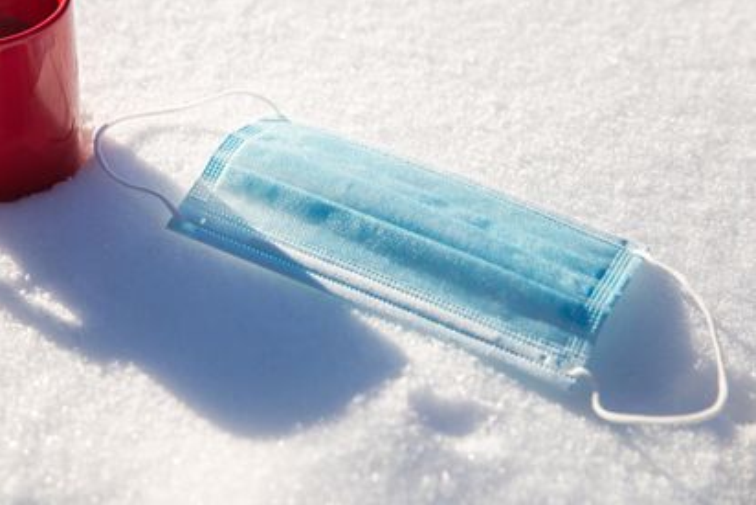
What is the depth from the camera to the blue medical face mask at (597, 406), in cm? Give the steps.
Opposite edges: (118, 117), (725, 407)
Physical size across the line of sight: about 29.2 cm
Size in the image = sqrt((725 - 118)^2 + (407 - 117)^2) = 673 px
Focal length: about 3230 px
Distance from the camera = focal length * physical size / size in the image = 3230 * 29.2 / 673 = 140.1 cm
